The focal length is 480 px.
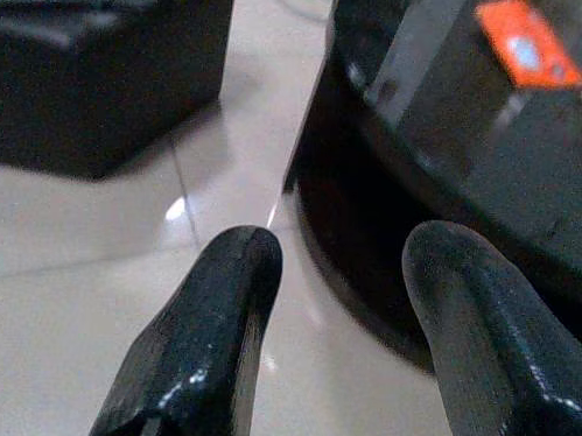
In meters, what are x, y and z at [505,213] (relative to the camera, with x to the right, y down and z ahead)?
(0.228, -0.004, 0.497)

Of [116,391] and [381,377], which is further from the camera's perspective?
[381,377]

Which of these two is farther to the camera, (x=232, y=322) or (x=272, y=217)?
(x=272, y=217)

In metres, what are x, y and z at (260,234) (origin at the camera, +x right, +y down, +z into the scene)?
(-0.006, 0.003, 0.092)

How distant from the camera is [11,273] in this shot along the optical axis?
2.442ft

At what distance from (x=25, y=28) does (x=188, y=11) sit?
26.4cm

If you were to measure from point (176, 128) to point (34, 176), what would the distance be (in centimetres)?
27.3

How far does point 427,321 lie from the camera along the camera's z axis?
3.74 inches

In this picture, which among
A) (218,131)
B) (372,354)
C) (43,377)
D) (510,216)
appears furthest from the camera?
(218,131)

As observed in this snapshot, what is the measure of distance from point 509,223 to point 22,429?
2.156 feet

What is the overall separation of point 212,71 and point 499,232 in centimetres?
67.4

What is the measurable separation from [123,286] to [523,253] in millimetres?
591

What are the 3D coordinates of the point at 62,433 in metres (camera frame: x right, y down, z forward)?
(-0.303, 0.286, 0.646)

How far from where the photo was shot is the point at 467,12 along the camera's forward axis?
753 mm

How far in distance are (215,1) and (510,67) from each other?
1.673ft

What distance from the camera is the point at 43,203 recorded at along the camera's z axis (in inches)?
32.34

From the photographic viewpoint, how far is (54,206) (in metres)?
0.823

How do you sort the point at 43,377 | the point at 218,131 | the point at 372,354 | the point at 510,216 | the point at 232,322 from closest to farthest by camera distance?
the point at 232,322 → the point at 510,216 → the point at 43,377 → the point at 372,354 → the point at 218,131

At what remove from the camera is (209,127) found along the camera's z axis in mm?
983

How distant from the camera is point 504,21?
707mm

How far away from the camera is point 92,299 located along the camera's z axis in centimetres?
75.1

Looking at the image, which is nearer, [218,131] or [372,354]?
[372,354]

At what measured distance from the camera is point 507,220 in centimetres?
49.0
